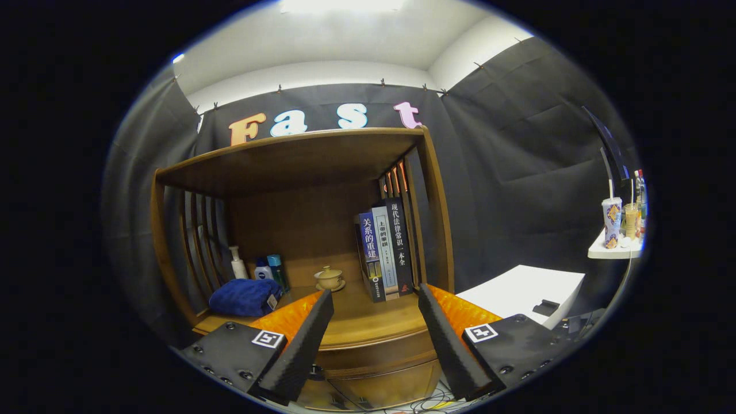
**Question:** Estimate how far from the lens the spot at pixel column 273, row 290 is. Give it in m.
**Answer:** 0.452m.

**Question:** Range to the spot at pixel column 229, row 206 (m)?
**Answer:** 0.568m.

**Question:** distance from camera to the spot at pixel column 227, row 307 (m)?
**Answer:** 0.325m.

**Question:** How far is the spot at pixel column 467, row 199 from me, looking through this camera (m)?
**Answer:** 1.163m.

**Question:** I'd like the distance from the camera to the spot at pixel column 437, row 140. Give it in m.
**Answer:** 1.178m.

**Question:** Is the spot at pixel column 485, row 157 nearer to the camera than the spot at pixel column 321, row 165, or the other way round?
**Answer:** The spot at pixel column 321, row 165.

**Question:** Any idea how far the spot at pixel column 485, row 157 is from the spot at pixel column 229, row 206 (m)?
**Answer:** 1.469m.

